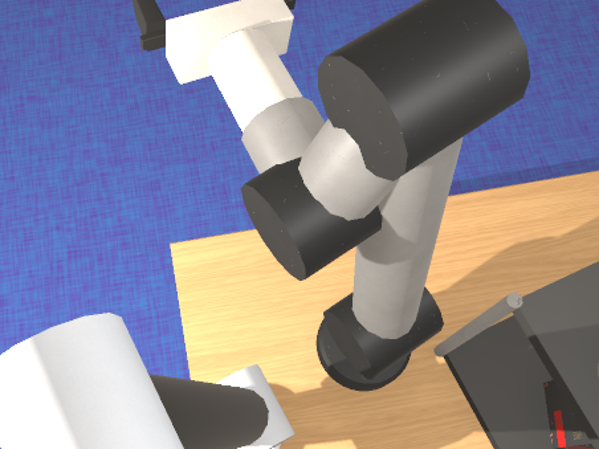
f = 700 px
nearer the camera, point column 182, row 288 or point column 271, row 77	point column 271, row 77
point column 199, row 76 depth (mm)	542
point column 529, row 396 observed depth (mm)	783
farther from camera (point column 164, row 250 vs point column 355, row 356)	point column 164, row 250
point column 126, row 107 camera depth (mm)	1557
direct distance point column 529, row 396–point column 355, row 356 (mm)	232
